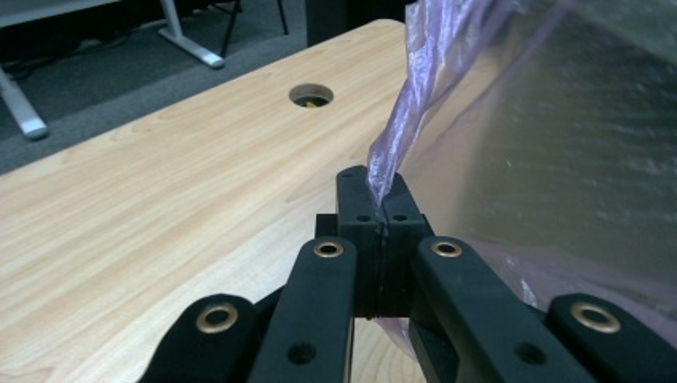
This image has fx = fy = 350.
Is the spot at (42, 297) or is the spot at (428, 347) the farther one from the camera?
the spot at (42, 297)

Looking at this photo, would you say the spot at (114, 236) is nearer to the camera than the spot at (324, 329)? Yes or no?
no

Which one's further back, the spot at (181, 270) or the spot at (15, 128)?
the spot at (15, 128)

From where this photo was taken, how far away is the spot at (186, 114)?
34.8 cm

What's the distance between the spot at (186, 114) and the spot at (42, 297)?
20.0 cm

